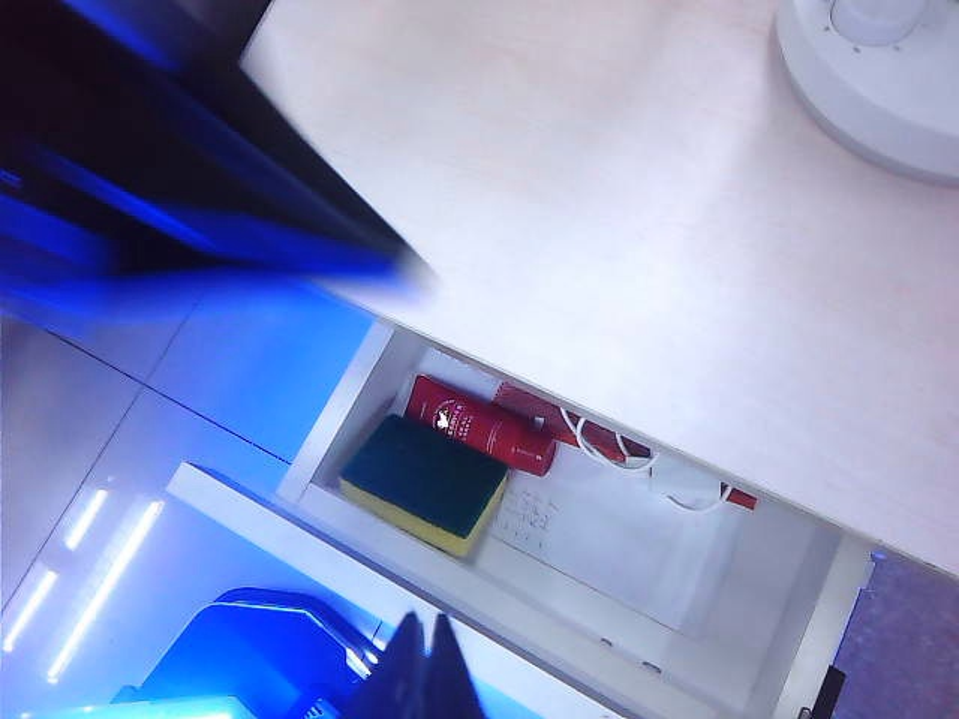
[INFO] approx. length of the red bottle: 0.122 m
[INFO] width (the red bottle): 0.035 m
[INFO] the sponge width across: 0.073 m
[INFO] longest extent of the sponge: 0.105 m
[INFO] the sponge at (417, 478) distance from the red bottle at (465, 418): 0.061 m
